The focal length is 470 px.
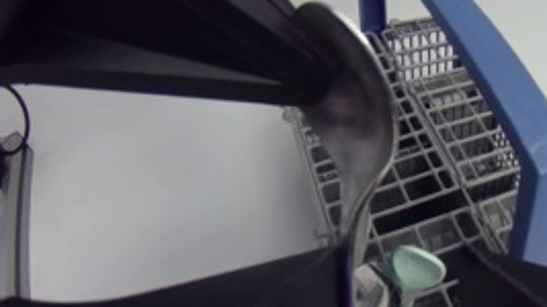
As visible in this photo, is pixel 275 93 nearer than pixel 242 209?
Yes

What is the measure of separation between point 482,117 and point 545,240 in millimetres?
118

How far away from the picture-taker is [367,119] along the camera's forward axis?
0.094m

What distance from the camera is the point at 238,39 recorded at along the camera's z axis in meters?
0.091

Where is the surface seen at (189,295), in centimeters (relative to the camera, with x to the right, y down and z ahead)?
(-1.3, 2.0, 6.4)

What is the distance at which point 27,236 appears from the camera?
446 mm

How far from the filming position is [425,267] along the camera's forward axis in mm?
181

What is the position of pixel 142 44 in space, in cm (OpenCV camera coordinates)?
(-2.9, -2.3, 9.7)

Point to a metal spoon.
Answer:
(341, 107)

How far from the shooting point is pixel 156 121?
0.512 meters

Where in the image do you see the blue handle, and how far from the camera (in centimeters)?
(486, 52), 14.5 centimeters

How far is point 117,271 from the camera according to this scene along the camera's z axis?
0.394 meters

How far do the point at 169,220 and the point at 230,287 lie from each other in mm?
364

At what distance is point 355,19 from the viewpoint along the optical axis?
55.3cm

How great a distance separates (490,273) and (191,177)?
0.389 metres

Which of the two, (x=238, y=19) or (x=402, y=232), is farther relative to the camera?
(x=402, y=232)

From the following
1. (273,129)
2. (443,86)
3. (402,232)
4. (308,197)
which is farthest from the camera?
(273,129)

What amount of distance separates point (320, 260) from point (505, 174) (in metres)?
0.172

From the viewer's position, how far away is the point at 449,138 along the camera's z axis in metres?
0.245
